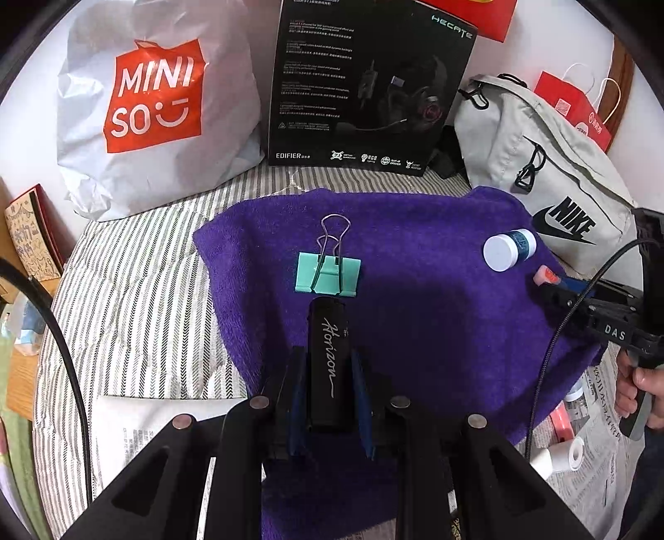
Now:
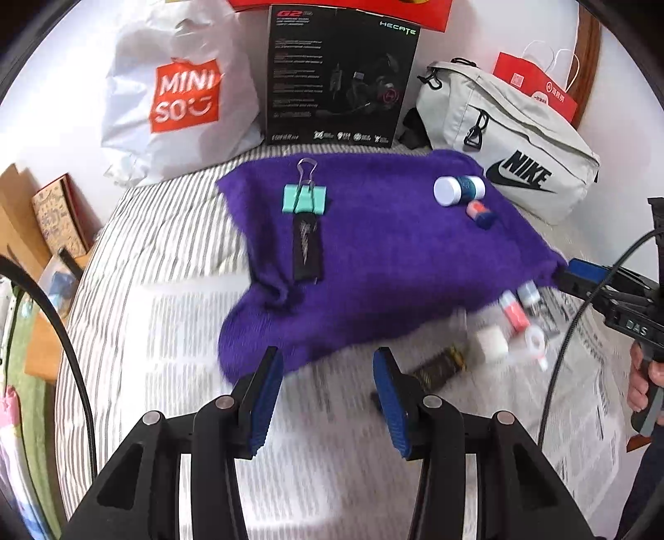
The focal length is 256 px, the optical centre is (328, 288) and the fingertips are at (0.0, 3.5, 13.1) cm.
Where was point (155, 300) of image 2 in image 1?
[127, 431]
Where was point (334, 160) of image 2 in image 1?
[366, 204]
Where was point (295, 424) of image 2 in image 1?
out of view
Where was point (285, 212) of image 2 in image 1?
[298, 292]
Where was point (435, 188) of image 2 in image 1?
[486, 249]
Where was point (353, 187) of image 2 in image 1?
[387, 244]
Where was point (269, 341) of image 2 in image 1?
out of view
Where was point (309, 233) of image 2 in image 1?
[337, 340]
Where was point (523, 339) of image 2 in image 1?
[565, 455]
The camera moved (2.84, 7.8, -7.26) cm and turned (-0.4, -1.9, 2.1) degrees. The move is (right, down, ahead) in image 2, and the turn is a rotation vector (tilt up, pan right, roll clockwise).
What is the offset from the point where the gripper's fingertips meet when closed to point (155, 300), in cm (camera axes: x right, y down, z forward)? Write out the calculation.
Same point in image 1: (127, 431)
Lens distortion: too large to triangulate
Estimated depth ≈ 17.8 cm
Right of the camera ≈ -14.4 cm
Down from the camera ≈ 0.9 cm
Offset = (right, down, depth) − fingertips = (-14.4, 0.9, 17.8) − (0.0, 3.5, 13.1) = (-14.4, -2.6, 4.7) cm
Is that point where the fingertips would close? no
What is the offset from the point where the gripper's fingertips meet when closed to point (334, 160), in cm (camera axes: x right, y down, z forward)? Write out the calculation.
Same point in image 1: (366, 204)
Lens distortion: too large to triangulate
Estimated depth ≈ 27.1 cm
Right of the camera ≈ 0.8 cm
Down from the camera ≈ -15.0 cm
Offset = (right, down, depth) − fingertips = (0.8, -15.0, 27.1) − (0.0, 3.5, 13.1) = (0.8, -18.5, 14.0) cm
Is that point where the fingertips would close? no
